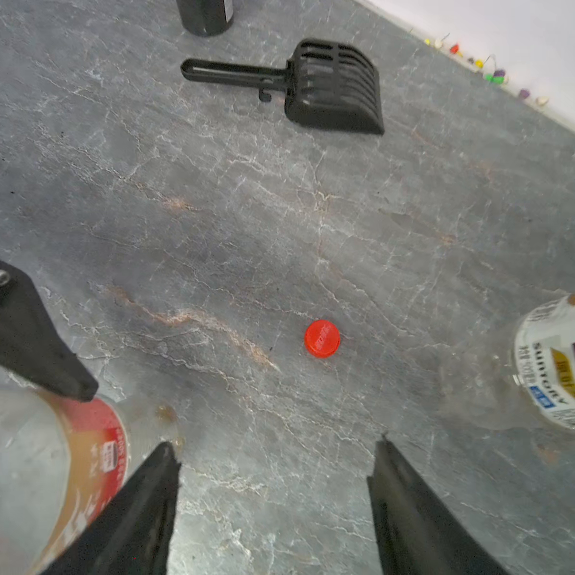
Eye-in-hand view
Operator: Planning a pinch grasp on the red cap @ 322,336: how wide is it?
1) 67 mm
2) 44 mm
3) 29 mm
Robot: 3) 29 mm
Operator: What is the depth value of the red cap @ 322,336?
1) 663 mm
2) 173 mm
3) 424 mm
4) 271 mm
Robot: 4) 271 mm
